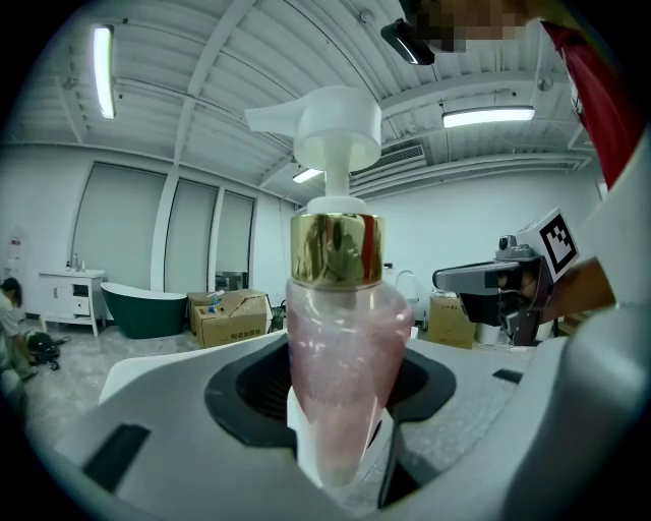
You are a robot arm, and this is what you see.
Question: I need the actual distance from point (408, 226) to point (220, 226), not the on-screen one. Roughly is fine. Tell me briefly.
Answer: About 12 ft apart.

Question: Is point (209, 257) at less than 6 ft from the camera?
Answer: No.

Question: I'm trying to tell which is farther from the camera, point (261, 214) or point (270, 156). Answer in a sentence.
Answer: Point (261, 214) is further.

Question: Give the 3D distance separating point (272, 160) and point (261, 214). Roughly is fine. Tell me briefly.
Answer: About 4 ft apart.

